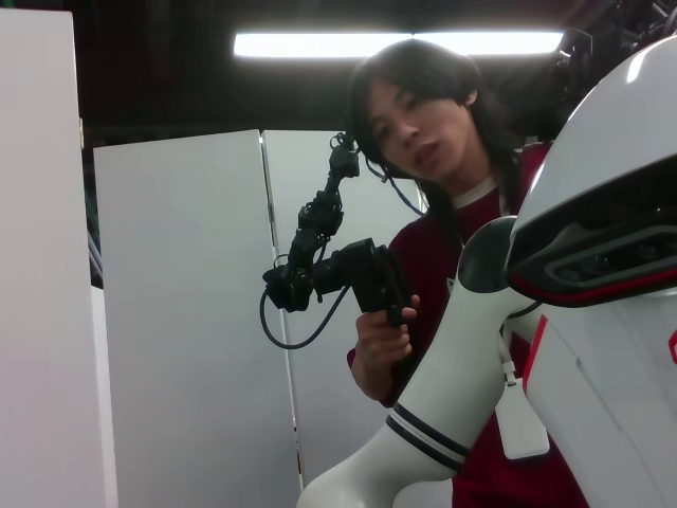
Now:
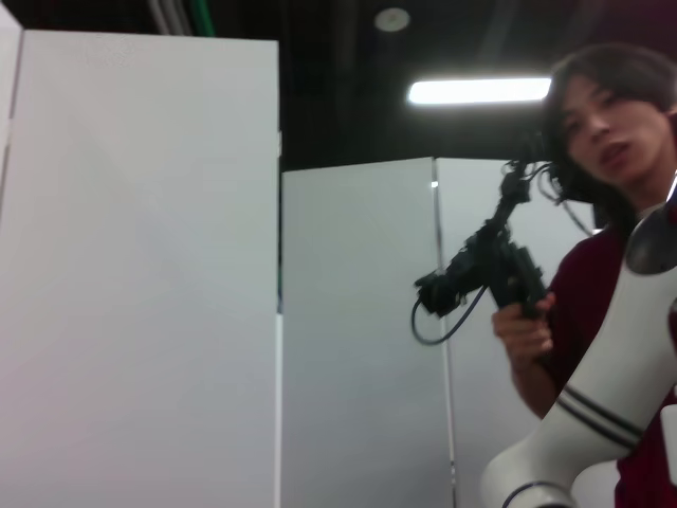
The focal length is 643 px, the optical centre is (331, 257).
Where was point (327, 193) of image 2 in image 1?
[148, 170]
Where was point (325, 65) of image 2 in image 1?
[137, 12]
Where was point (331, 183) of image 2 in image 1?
[152, 159]
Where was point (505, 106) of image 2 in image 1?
[328, 60]
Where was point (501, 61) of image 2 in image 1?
[323, 14]
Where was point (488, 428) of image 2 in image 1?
[330, 401]
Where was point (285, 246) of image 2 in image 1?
[103, 231]
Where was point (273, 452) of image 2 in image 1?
[103, 487]
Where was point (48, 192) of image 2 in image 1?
out of view
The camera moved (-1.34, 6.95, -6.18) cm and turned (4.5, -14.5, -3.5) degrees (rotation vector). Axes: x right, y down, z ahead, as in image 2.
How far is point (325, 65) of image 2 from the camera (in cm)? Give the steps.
Match in image 1: (137, 12)
Lens distortion: small
With the camera's turn undone = (137, 12) rotated by (-4.5, 14.5, 3.5) degrees = (321, 71)
Shift in y = 71 - 65 = 6 px, too small to triangulate
Depth by eye ~ 441.6 cm
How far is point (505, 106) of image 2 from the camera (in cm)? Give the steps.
Match in image 1: (328, 60)
Lens distortion: small
With the camera's turn undone = (328, 60) rotated by (-4.5, 14.5, 3.5) degrees = (503, 114)
Shift in y = 114 - 106 = 8 px, too small to triangulate
Depth by eye ~ 470.7 cm
